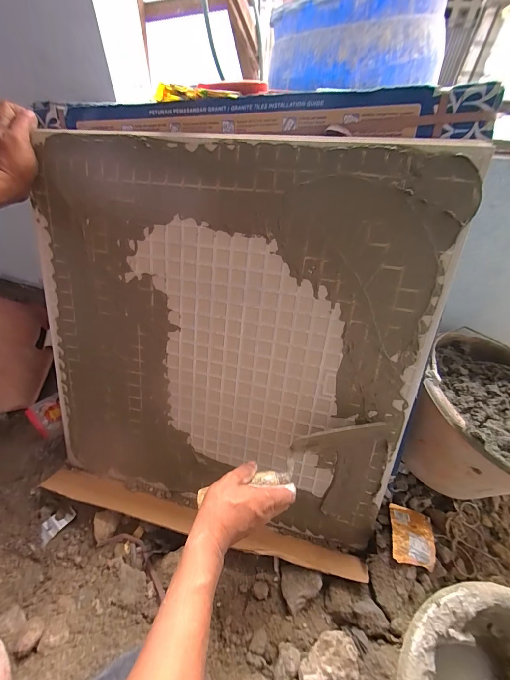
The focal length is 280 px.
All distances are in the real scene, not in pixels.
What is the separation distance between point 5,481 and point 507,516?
97.0cm

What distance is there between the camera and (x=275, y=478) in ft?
1.281

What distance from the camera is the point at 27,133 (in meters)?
0.385

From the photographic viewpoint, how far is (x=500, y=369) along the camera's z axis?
1.543 feet

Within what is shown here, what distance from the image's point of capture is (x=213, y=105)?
361 millimetres

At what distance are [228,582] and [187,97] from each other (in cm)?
70.4

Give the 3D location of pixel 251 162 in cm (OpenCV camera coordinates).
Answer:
(-0.4, -21.8, 35.0)

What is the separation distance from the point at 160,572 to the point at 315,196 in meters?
0.598

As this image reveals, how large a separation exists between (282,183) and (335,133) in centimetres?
8.3

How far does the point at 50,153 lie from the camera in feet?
1.300

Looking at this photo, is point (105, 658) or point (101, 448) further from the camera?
point (101, 448)

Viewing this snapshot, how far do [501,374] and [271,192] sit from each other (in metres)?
0.465

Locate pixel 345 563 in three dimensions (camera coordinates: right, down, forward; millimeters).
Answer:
(147, 361, 461)

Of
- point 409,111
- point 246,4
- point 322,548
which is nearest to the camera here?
point 409,111

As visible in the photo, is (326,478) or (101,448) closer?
(326,478)

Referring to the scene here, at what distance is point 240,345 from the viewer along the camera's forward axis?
427mm

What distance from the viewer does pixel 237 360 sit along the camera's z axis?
1.431 ft

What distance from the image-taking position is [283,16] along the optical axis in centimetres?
74.7

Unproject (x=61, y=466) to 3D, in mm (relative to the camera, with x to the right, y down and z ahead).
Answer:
(-409, 266, 603)

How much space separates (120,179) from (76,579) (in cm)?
61.5

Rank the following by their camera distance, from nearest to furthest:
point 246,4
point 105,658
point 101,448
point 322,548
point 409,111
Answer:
point 409,111
point 105,658
point 322,548
point 101,448
point 246,4

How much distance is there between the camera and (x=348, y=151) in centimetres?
32.2
